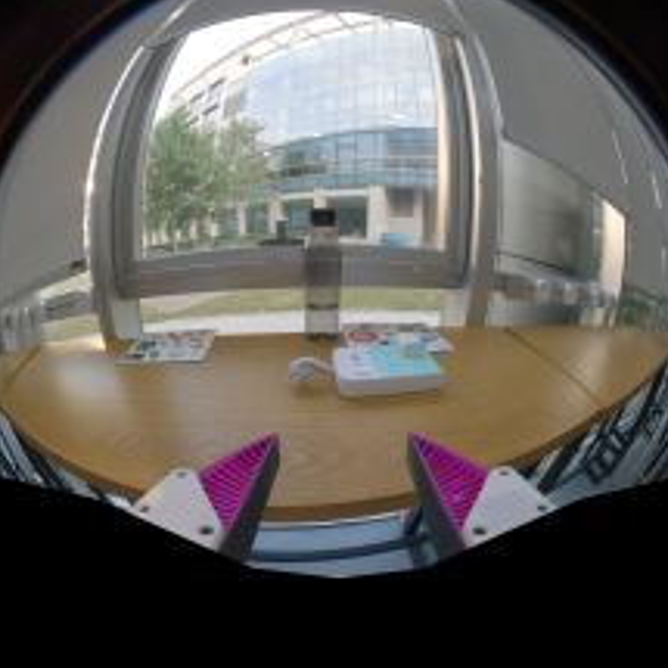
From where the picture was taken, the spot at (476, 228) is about 468 millimetres away.
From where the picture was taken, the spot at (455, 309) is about 580 millimetres away.
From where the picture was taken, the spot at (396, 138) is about 473 millimetres away.
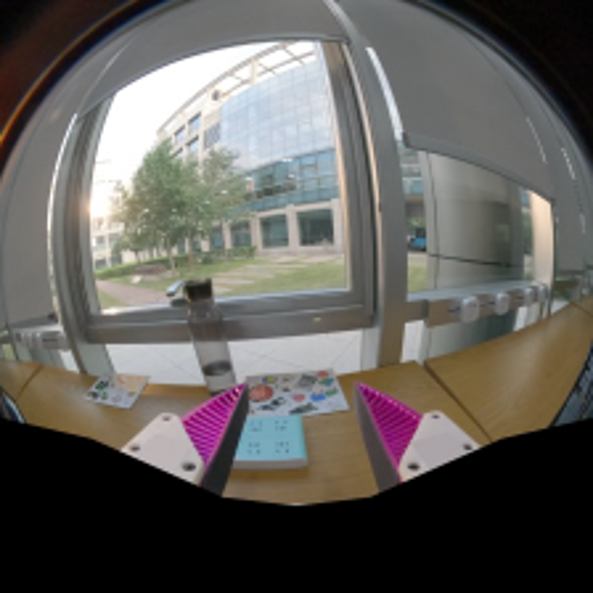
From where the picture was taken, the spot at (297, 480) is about 244 millimetres away.
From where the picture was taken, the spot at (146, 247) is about 539 millimetres away.
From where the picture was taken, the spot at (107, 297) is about 552 millimetres away.
